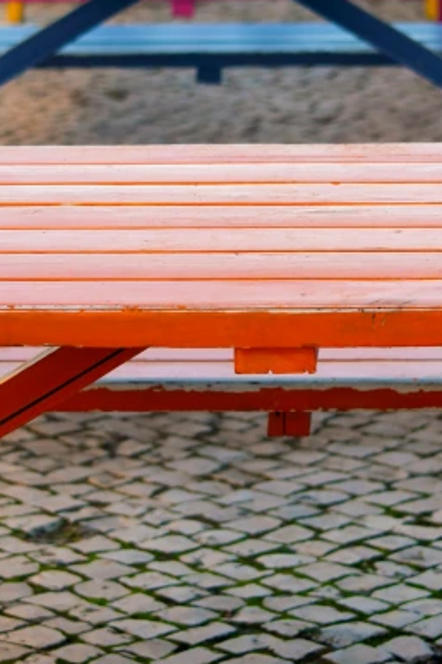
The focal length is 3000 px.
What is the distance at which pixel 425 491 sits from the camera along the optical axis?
6.12m

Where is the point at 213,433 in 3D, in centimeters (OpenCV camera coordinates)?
(-2, 22, 667)

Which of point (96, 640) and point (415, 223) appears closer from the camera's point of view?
point (415, 223)

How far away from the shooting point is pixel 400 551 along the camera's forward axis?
18.8ft

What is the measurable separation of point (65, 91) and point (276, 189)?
21.6 ft

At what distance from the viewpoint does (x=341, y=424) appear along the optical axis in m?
6.73

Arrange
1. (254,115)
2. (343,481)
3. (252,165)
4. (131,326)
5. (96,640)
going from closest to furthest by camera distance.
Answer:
(131,326)
(252,165)
(96,640)
(343,481)
(254,115)

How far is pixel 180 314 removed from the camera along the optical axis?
3.41 m

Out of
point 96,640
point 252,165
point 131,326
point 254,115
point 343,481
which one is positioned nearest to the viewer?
point 131,326

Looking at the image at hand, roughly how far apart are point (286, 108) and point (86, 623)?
16.3ft

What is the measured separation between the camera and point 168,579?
557 centimetres

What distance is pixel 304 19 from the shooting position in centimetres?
1172

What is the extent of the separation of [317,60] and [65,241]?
4.39 meters

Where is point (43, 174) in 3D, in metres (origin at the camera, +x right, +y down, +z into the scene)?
(-0.25, -0.23, 4.31)

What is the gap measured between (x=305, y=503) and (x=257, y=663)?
3.38ft

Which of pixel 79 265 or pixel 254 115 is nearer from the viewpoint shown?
pixel 79 265

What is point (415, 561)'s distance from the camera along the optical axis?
5.65m

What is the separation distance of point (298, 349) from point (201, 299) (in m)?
0.13

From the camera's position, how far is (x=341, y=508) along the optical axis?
601 centimetres

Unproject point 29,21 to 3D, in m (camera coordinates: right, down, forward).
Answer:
(-0.77, -1.25, 12.06)

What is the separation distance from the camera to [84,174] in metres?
4.28

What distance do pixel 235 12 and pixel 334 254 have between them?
340 inches
